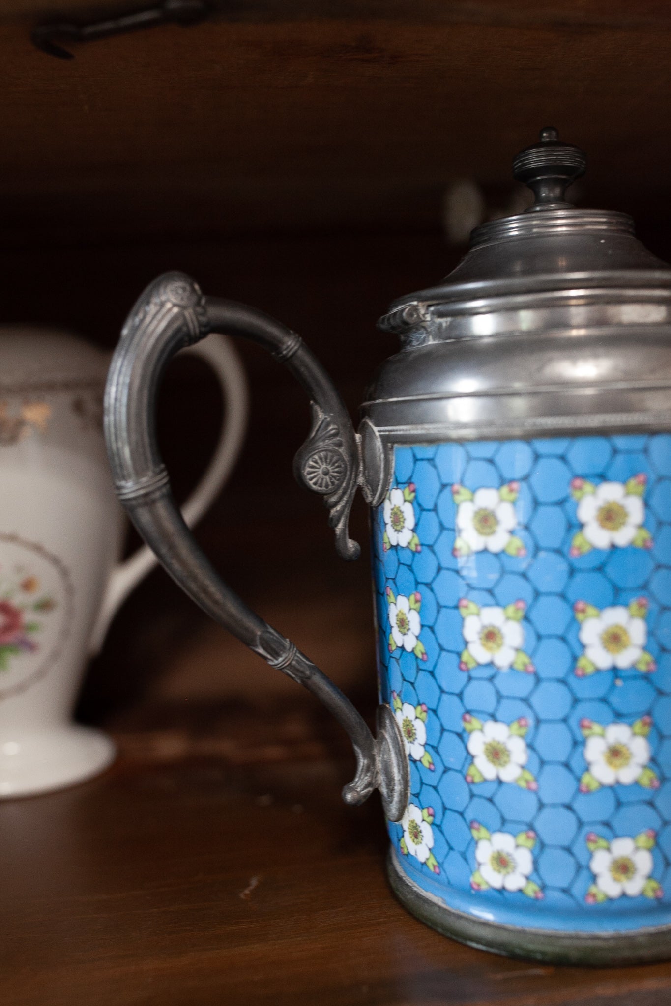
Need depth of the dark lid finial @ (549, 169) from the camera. around 40.2 centimeters
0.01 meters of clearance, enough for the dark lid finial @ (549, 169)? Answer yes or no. no
